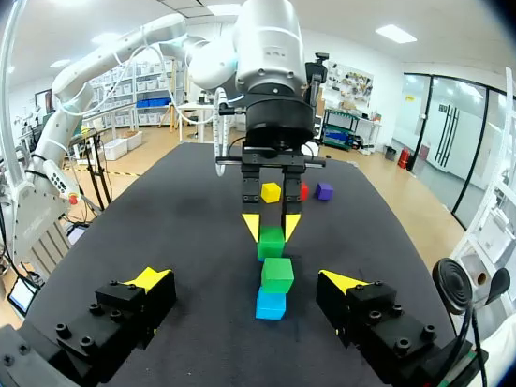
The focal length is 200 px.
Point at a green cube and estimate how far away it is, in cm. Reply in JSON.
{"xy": [277, 276], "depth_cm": 19.5}
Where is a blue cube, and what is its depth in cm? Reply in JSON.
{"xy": [271, 306], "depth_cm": 19.3}
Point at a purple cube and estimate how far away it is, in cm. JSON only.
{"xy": [323, 189], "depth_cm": 43.6}
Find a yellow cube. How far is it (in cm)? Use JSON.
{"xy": [271, 189], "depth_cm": 40.8}
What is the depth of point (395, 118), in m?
3.67
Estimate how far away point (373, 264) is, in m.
0.29
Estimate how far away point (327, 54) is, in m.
1.87
